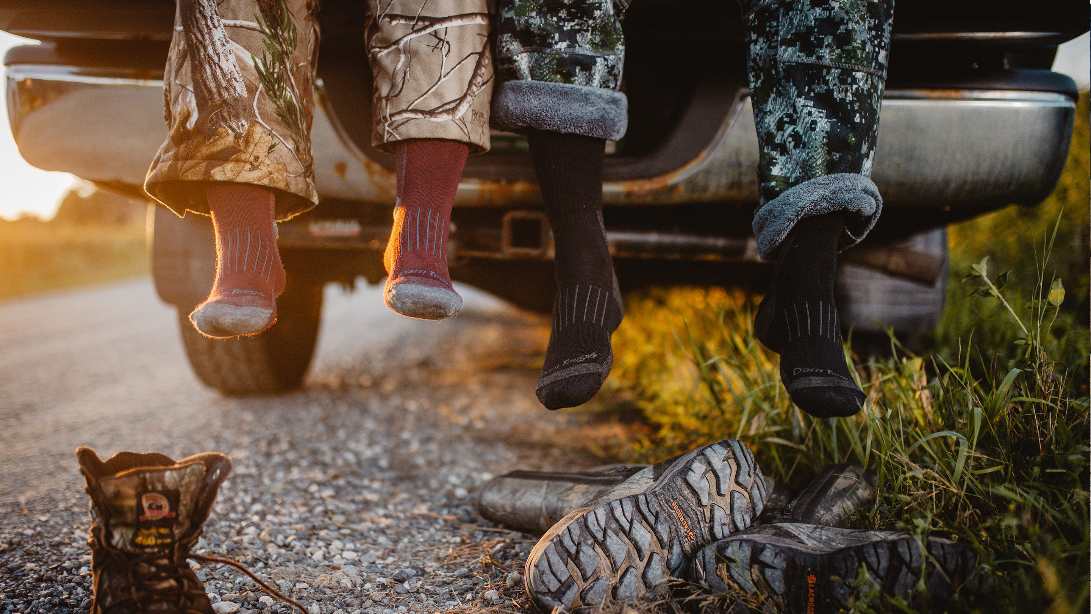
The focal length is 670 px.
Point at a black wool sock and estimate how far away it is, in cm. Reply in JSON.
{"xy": [577, 268], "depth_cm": 90.3}
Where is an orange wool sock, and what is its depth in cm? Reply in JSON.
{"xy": [241, 262], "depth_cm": 84.1}
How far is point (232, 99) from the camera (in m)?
0.83
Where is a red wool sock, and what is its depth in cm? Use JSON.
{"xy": [422, 229], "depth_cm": 86.1}
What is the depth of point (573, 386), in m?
0.80
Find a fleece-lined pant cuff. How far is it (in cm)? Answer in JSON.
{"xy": [560, 109], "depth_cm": 86.0}
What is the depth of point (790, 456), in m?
1.06
